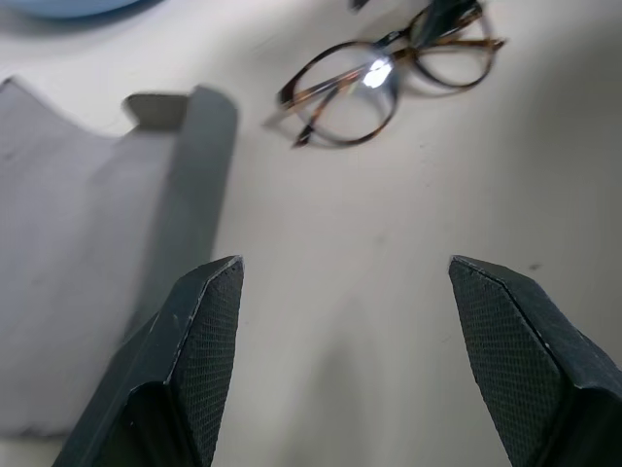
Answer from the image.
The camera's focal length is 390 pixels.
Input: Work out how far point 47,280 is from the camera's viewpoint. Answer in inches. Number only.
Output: 6.8
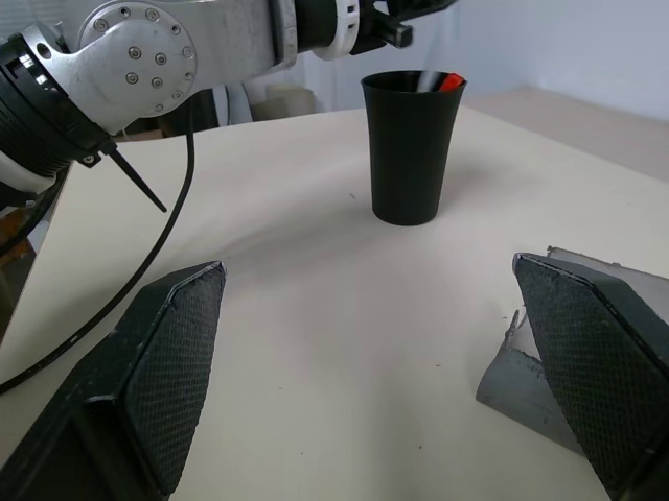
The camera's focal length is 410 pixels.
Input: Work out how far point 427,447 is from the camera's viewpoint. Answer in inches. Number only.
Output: 7.4
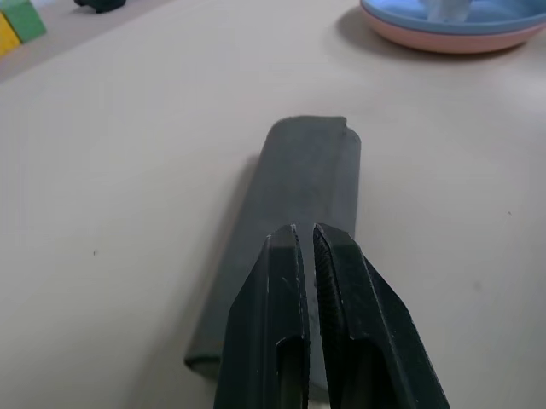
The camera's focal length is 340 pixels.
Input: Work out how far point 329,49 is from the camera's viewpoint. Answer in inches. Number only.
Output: 13.1
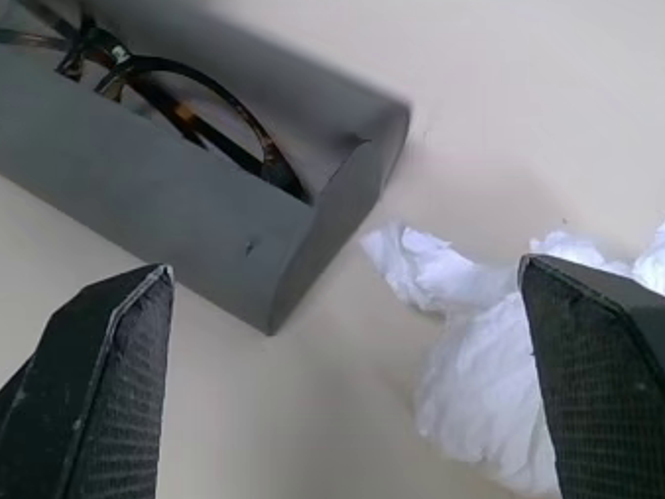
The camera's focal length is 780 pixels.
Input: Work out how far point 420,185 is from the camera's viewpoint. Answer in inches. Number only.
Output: 8.7
